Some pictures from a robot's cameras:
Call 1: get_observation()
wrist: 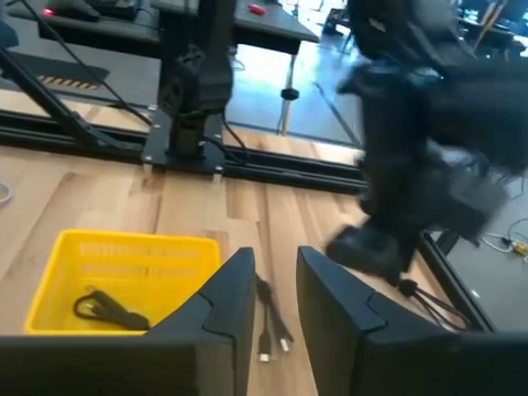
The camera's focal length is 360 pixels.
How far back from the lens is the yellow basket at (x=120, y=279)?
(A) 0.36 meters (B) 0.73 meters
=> A
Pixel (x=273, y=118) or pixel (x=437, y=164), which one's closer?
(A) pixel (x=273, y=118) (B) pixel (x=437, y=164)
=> B
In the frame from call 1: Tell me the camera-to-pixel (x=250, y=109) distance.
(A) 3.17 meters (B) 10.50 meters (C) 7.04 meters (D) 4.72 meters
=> A
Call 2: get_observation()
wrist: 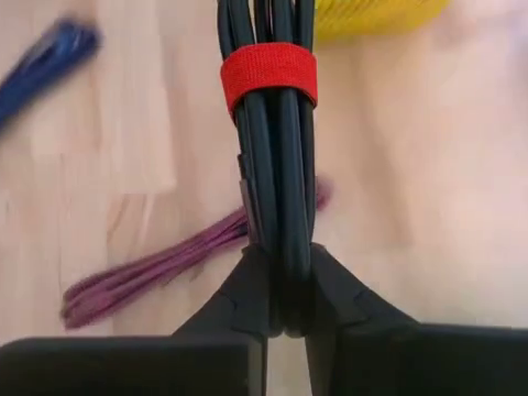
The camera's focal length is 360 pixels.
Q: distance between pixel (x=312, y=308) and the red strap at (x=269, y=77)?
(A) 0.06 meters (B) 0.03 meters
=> A
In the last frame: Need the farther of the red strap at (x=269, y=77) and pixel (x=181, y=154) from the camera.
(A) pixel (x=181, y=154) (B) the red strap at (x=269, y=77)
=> A
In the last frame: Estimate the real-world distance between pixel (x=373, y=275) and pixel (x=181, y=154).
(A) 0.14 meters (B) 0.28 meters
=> A
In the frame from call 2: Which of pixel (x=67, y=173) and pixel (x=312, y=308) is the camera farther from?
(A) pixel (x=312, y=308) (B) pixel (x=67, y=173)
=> B
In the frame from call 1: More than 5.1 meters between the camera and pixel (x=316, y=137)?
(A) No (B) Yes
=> A
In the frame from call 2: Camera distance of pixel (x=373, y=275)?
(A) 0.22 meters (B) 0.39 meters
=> A
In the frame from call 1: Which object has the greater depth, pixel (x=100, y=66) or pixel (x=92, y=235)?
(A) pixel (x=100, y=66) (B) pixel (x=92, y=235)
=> A
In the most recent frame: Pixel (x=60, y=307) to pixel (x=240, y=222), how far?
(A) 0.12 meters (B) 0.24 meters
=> A
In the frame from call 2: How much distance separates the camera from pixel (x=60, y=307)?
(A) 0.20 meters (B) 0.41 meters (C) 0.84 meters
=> A
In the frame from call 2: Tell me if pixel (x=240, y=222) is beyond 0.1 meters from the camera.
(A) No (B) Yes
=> B
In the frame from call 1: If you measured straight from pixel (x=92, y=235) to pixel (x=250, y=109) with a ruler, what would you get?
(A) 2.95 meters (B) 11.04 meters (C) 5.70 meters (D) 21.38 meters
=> A
